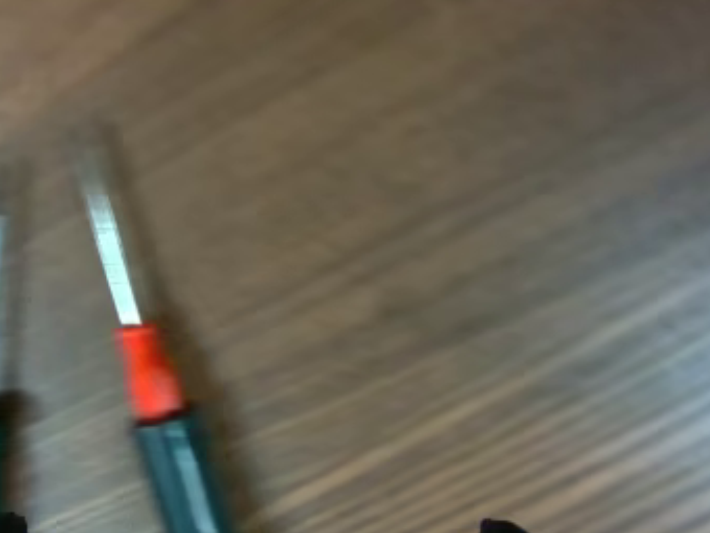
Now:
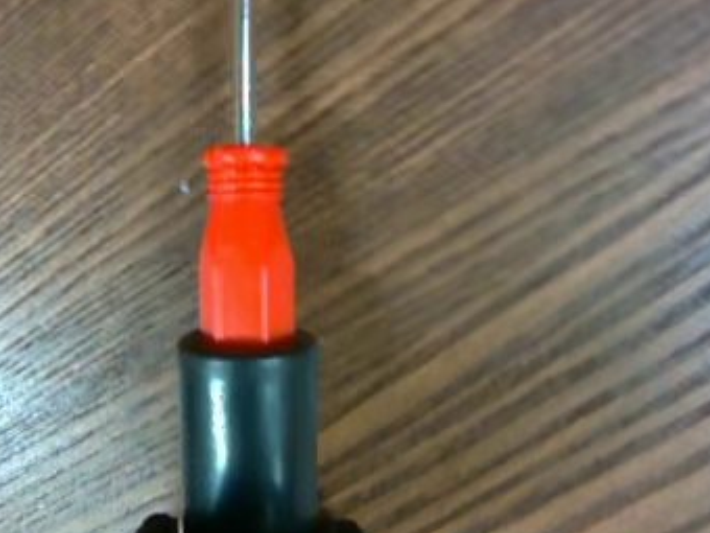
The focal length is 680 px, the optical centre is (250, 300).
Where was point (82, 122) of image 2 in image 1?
[217, 303]
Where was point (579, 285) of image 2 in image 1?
[459, 417]
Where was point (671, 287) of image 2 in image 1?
[502, 424]
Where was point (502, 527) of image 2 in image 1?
out of view
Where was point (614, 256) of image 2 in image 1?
[477, 405]
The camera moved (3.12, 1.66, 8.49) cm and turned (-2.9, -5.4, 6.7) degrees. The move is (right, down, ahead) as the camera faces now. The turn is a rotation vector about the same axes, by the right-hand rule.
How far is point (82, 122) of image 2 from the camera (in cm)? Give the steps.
Same point in image 1: (217, 303)
Lens distortion: small
Without the rotation = (217, 303) rotated by (2.9, 5.4, -6.7) degrees = (280, 269)
Parallax in x = 280 - 82 = 198 px
Pixels from centre = 280 - 250 = 30 px
Depth = (focal length * move right - pixels from centre * move ahead) / parallax = (680 * 3.12 - 30 * 8.49) / 198 = (2121.6 - 254.7) / 198 = 1866.9 / 198 = 9.4 cm
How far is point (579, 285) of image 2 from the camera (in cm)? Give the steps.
Same point in image 1: (459, 417)
Lens distortion: small
Without the rotation = (459, 417) rotated by (2.9, 5.4, -6.7) degrees = (540, 356)
Parallax in y = 356 - 285 = 71 px
Pixels from centre = 356 - 300 = 56 px
Depth = (focal length * move down - pixels from centre * move ahead) / parallax = (680 * 1.66 - 56 * 8.49) / 71 = (1128.8 - 475.44) / 71 = 653.36 / 71 = 9.2 cm
